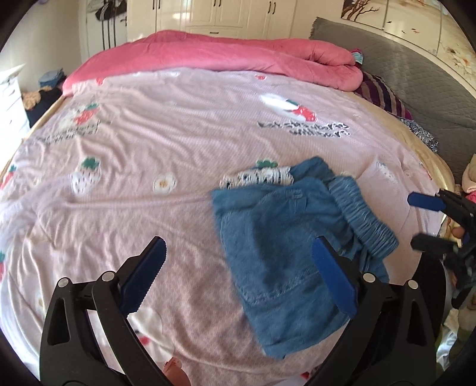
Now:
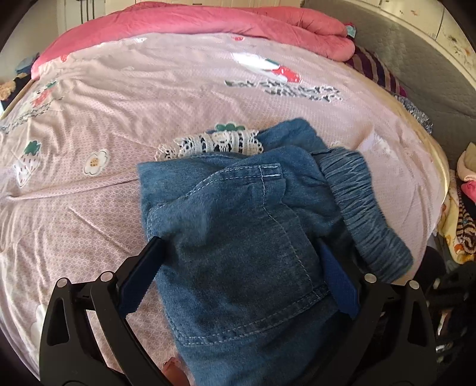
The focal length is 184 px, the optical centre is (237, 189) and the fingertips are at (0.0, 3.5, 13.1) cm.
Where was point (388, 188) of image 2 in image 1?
[386, 206]
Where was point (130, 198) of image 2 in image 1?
[201, 212]
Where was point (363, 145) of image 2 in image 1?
[366, 173]
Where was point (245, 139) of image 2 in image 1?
[282, 174]
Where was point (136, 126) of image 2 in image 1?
[194, 158]
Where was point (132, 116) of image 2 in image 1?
[189, 149]
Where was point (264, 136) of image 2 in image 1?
[293, 171]
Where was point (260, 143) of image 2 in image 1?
[291, 176]
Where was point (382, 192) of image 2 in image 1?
[382, 209]
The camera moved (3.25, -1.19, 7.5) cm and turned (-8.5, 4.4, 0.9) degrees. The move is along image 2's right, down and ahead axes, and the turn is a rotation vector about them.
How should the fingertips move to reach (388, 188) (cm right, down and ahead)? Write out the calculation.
Match in image 1: (386, 206)
Lens distortion: too large to triangulate
Estimated depth ≈ 19.6 cm
Right of the camera ≈ 21.6 cm
Down from the camera ≈ -0.1 cm
Offset = (right, down, depth) - fingertips = (21.6, -0.1, 19.6) - (0.0, 3.5, 13.1) = (21.6, -3.6, 6.5) cm
Between the fingers? no
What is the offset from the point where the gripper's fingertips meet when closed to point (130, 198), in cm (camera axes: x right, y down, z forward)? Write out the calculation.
Match in image 1: (201, 212)
Lens distortion: too large to triangulate
Estimated depth ≈ 13.6 cm
Right of the camera ≈ -9.1 cm
Down from the camera ≈ 0.7 cm
Offset = (right, down, depth) - fingertips = (-9.1, 0.7, 13.6) - (0.0, 3.5, 13.1) = (-9.1, -2.8, 0.5) cm
Between the fingers? no
